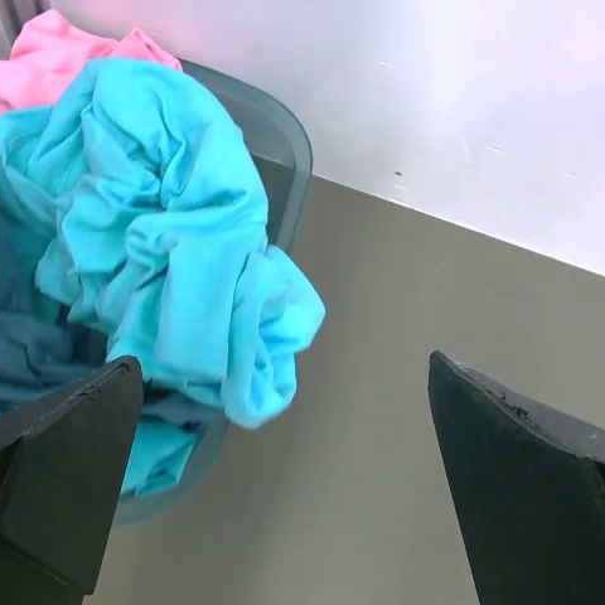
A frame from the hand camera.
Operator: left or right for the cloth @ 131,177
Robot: left
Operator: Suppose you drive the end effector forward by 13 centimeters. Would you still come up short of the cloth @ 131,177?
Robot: yep
